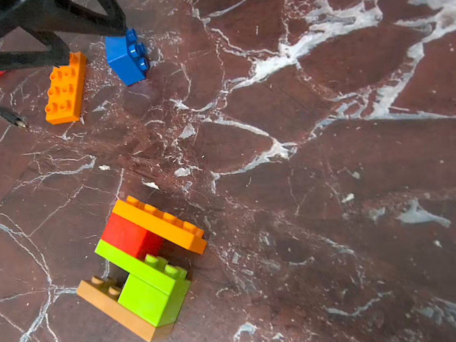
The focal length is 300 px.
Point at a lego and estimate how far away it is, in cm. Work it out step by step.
Pixel: (67, 76)
Endpoints: (61, 123), (70, 53)
Size in the image = √((70 - 61)² + (123 - 53)²) = 71 px
Physical size ≈ 6.4 cm
Distance from the camera = focal length · physical size / size in the image = 300 · 6.4 / 71 = 27.0 cm
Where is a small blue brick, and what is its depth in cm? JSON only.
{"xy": [124, 50], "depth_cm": 24.5}
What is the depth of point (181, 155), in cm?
24.3
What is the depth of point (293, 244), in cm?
20.1
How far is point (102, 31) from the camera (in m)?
0.19
